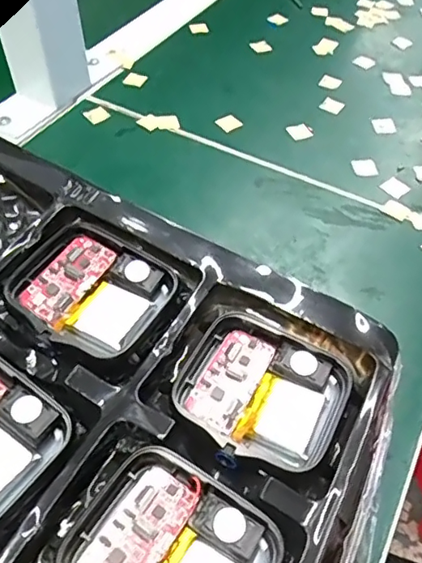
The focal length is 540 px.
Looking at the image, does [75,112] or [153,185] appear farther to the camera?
[75,112]

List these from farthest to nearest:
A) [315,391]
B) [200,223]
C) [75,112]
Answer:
[75,112] > [200,223] > [315,391]

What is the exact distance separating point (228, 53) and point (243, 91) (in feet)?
0.19

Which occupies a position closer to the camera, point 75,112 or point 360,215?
point 360,215

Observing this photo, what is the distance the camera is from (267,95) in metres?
0.41

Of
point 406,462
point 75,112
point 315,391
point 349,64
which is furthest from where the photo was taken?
point 349,64

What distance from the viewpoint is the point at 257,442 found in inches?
5.43

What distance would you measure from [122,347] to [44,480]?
0.04 meters

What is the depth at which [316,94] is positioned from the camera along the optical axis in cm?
41.8

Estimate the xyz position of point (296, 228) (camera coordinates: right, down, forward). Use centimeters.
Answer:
(5.2, -3.3, 32.4)

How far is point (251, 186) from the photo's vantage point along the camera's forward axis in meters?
0.34

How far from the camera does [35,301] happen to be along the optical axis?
0.512ft

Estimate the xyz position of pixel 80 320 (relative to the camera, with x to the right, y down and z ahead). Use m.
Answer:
(-0.038, 0.011, 0.157)

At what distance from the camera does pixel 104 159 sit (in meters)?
0.36

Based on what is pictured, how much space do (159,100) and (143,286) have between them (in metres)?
0.28

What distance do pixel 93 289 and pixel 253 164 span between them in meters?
0.22

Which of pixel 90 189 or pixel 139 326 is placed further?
pixel 90 189

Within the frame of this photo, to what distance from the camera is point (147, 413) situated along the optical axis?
13.6cm

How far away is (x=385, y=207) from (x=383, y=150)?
0.06 meters

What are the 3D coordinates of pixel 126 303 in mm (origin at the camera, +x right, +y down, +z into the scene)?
(-25, 6, 160)

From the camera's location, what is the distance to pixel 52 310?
0.510 ft

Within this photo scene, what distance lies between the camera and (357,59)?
17.89 inches

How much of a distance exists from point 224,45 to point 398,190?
217 millimetres
